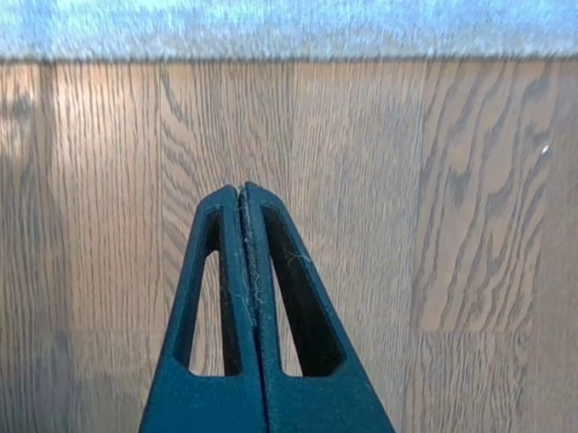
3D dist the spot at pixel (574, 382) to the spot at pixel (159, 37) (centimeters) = 53.9
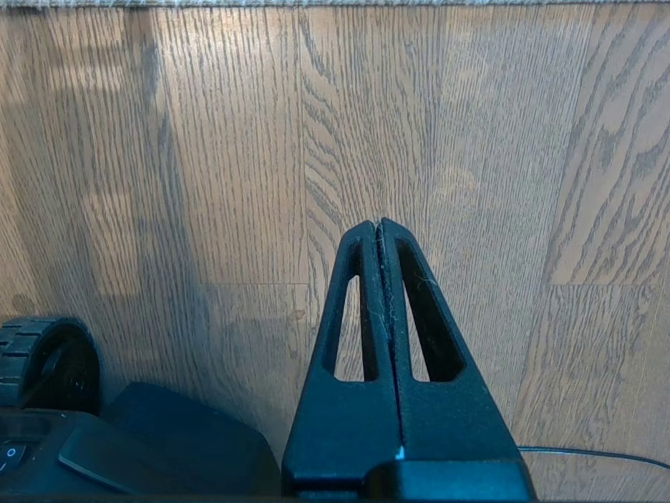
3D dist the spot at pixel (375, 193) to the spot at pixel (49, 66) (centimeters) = 32.0
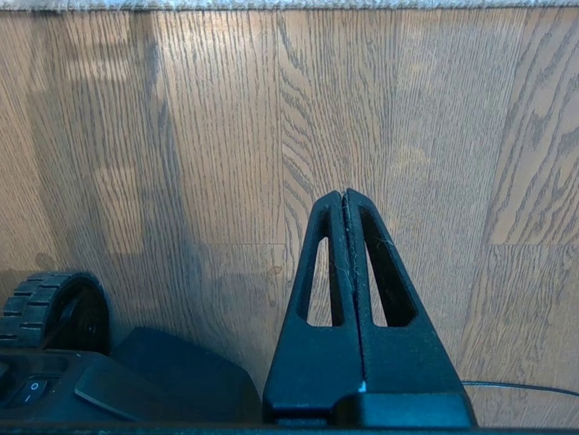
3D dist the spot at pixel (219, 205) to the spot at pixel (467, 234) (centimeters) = 30.8
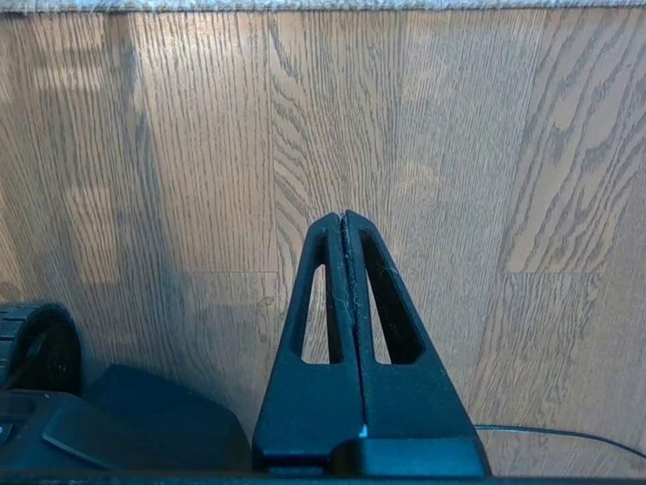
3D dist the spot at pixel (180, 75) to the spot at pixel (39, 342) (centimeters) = 31.5
